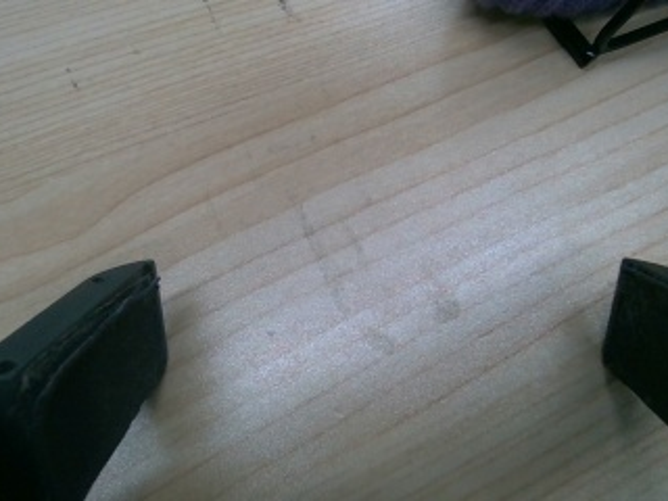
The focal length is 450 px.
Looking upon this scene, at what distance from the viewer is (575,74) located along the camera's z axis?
4.94 inches

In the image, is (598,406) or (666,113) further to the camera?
(666,113)

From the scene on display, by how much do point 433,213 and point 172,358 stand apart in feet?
0.228

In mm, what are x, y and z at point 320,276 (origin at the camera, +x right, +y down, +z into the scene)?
(-3, 6, 107)

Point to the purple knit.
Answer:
(520, 5)

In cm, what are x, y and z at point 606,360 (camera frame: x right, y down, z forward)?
(6.0, 2.4, 9.8)

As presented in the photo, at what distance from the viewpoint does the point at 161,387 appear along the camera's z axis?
0.323 feet

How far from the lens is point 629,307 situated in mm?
80

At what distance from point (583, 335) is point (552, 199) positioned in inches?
1.33

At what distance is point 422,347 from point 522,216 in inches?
1.63

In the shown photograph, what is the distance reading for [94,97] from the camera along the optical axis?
0.410 feet

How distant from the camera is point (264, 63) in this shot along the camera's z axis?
0.128m

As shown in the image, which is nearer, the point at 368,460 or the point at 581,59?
the point at 368,460

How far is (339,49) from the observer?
13.0 centimetres

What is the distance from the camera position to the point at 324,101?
0.124 meters

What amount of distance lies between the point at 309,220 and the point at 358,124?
30 mm

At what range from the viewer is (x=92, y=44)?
0.131 meters
